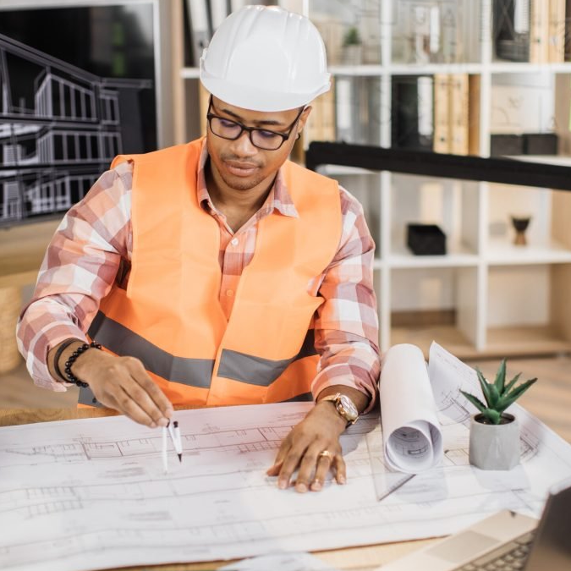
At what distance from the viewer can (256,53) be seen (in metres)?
1.60

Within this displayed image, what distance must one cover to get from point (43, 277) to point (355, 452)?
1.99 ft

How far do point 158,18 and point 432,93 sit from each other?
1171 mm

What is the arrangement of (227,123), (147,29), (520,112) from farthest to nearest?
(147,29) > (520,112) > (227,123)

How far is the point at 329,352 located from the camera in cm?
168

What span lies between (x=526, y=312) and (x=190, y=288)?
303 centimetres

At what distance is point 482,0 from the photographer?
316cm

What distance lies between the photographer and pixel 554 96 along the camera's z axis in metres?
3.01

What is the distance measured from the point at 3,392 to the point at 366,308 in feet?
7.66

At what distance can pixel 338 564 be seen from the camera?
1.12 meters

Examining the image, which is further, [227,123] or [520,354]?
[520,354]

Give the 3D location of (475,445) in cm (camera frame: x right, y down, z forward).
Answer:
(26, 22, 136)

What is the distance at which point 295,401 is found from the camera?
1.74 metres

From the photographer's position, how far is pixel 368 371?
63.3 inches

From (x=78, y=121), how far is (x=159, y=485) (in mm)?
2638

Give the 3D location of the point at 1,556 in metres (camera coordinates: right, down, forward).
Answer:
(-0.32, 0.30, 1.13)

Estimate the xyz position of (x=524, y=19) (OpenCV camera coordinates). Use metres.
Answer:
(0.76, -0.84, 3.16)

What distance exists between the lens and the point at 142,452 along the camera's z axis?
140cm

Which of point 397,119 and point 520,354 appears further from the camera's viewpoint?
point 520,354

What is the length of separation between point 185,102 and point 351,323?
110 inches

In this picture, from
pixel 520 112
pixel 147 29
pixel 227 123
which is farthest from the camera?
pixel 147 29

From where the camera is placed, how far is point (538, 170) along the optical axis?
2815 mm

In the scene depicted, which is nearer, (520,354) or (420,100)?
(420,100)
